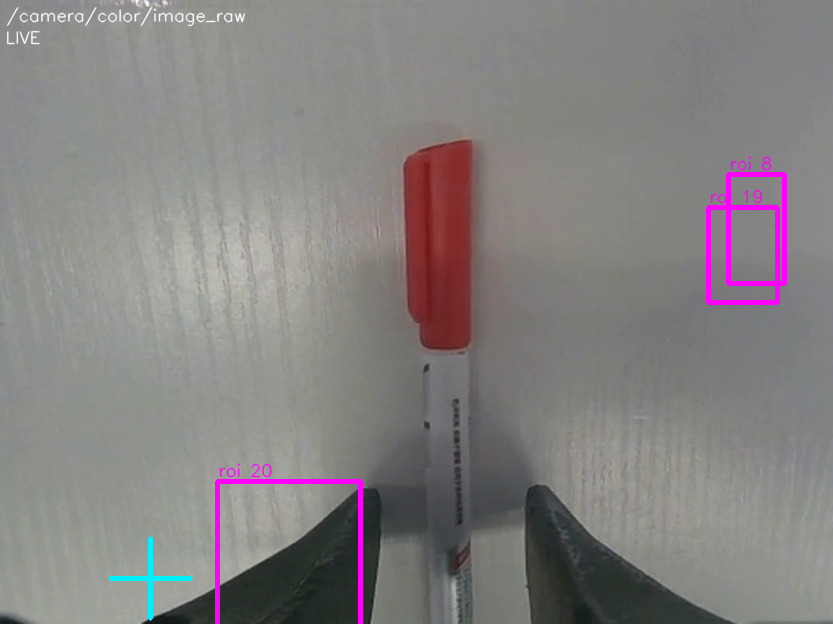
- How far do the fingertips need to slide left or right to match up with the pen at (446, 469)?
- 1 millimetre left
